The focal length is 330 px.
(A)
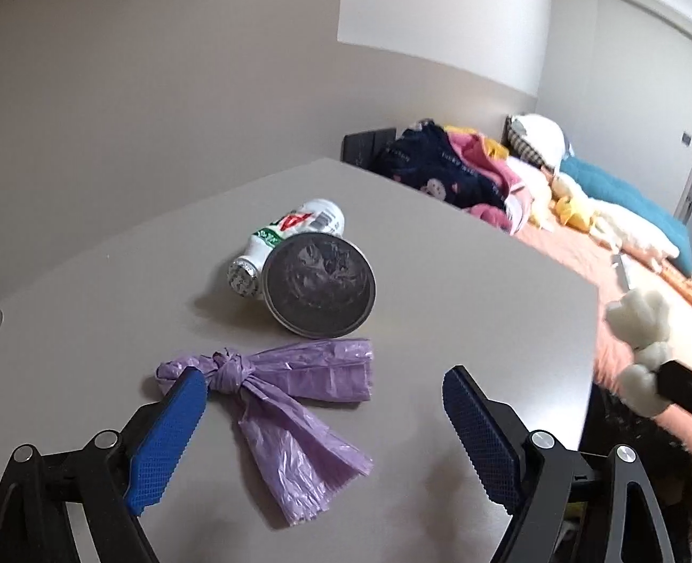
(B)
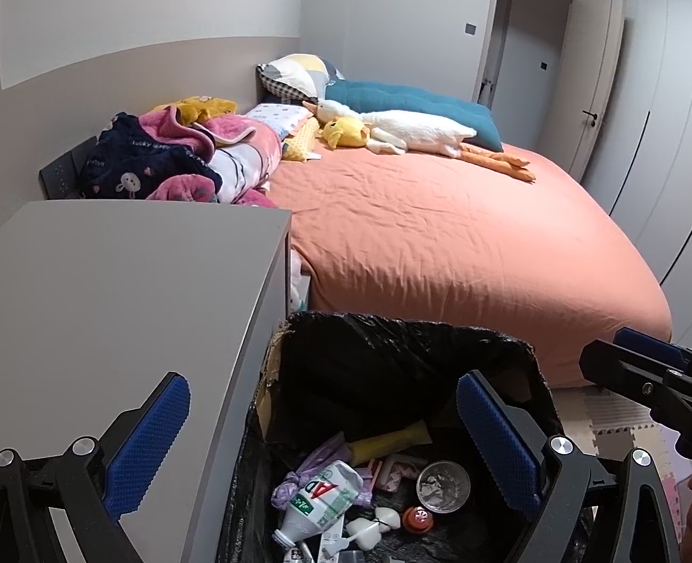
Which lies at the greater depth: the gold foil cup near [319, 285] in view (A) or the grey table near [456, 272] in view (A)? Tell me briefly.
Looks like the grey table.
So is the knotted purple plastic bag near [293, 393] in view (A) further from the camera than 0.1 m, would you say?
Yep.
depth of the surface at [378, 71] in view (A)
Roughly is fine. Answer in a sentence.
Its depth is about 0.55 m.
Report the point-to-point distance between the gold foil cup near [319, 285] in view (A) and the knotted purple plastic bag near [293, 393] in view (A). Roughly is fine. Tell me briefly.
approx 0.08 m
